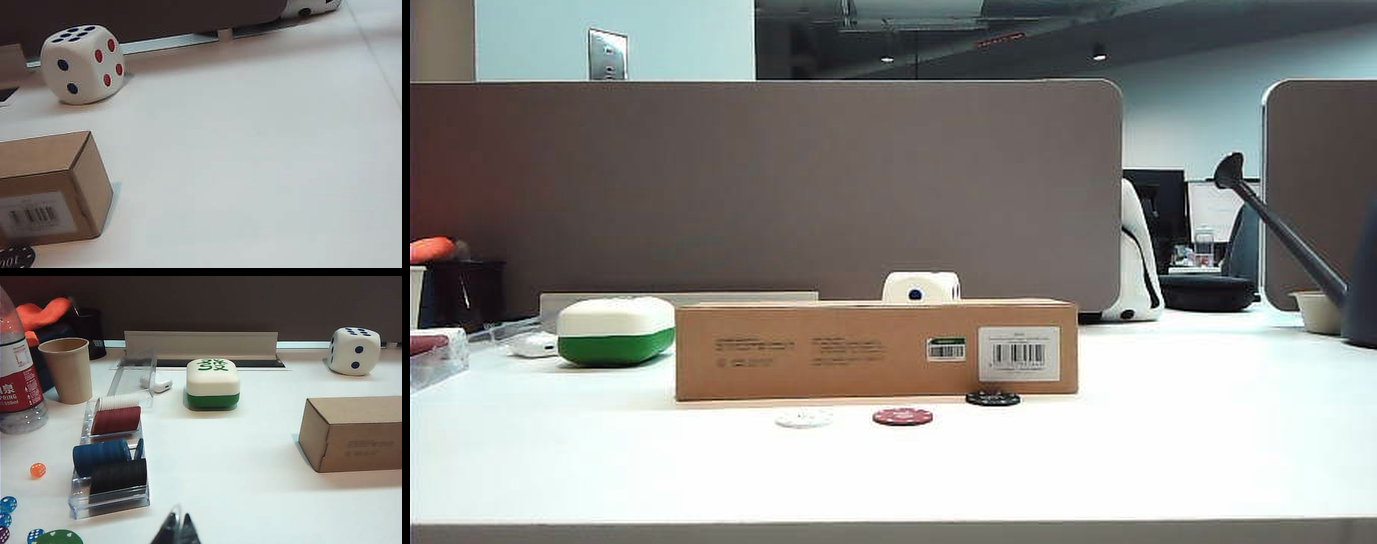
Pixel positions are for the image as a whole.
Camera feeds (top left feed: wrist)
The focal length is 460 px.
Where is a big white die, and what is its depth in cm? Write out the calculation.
Location: (84, 64)
Edges: (43, 78), (122, 51)
Apparent size = √((122 − 43)² + (78 − 51)²) = 83 px
True size ≈ 11.0 cm
Depth = focal length × true size / apparent size = 460 × 11.0 / 83 = 61.0 cm
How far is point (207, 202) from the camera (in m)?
0.395
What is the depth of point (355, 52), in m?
0.613
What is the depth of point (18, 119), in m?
0.619
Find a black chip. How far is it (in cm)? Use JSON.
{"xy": [11, 263], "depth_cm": 36.7}
